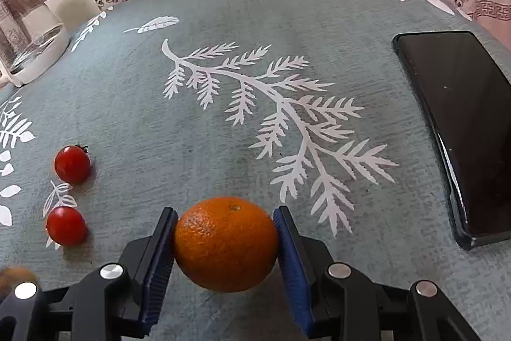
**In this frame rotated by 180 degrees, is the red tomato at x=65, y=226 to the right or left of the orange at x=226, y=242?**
right

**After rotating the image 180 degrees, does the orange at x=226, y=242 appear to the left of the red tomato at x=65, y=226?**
yes

